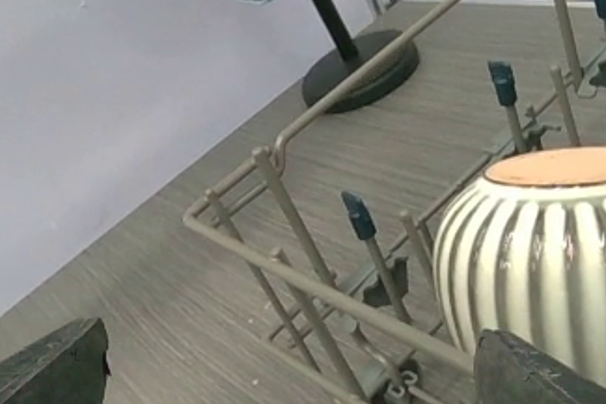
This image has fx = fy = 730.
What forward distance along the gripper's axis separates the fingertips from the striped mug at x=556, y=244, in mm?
Approximately 63 mm
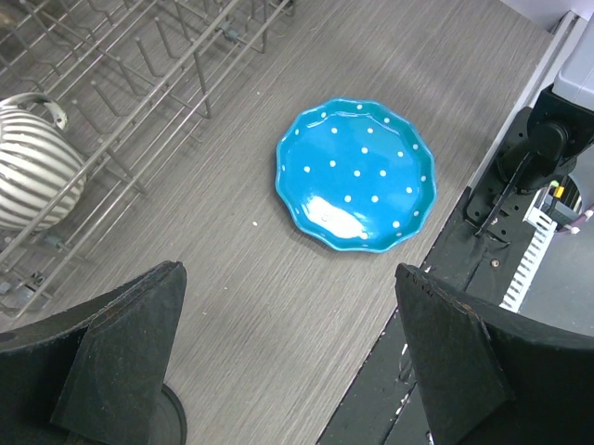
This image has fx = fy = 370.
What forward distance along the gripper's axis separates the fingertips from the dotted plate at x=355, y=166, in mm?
Approximately 258 mm
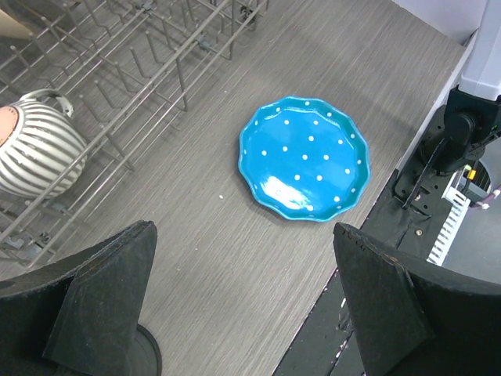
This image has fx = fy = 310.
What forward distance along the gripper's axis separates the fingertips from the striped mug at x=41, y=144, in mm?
Approximately 142 mm
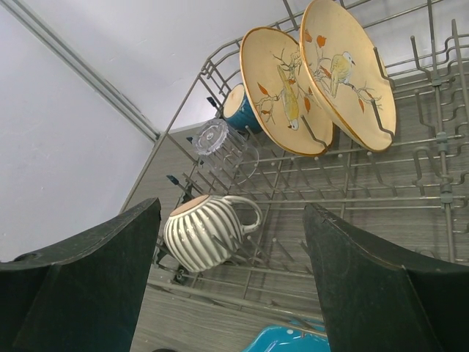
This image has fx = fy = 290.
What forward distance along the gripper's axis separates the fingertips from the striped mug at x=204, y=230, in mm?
Approximately 87 mm
